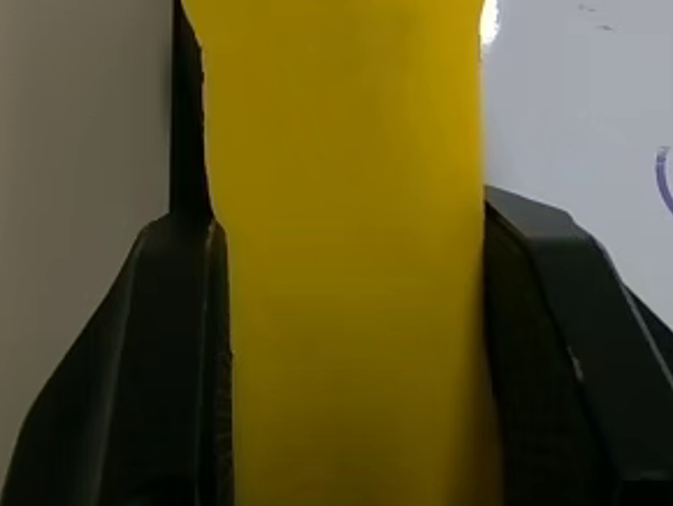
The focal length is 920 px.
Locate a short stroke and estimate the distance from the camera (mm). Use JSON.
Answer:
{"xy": [671, 203], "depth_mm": 118}

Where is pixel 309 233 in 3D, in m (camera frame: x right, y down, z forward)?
(-0.003, -0.002, 0.086)

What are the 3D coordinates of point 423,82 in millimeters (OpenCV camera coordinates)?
(8, -17, 89)

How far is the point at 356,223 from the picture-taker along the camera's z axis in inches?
3.41

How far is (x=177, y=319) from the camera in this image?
7.3cm

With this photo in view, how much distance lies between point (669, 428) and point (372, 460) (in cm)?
2.7

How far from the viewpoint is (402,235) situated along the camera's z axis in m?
0.087

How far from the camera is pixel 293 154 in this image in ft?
0.287

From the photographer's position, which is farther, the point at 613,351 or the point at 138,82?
the point at 138,82

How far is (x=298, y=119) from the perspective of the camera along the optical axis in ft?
0.289

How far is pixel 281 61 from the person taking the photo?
89 mm

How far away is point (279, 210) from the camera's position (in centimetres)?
8.7

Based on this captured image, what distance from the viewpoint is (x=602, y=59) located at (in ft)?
0.380

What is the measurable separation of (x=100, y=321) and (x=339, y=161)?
2.7 centimetres

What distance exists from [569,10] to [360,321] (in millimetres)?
54

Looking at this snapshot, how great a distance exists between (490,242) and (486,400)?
1.5 centimetres
